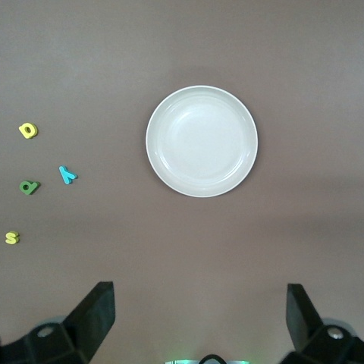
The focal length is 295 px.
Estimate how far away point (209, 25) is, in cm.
49.8
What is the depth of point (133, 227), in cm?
58.3
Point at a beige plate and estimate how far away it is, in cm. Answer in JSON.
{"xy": [203, 141], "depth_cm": 54.1}
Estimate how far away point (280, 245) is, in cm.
59.5
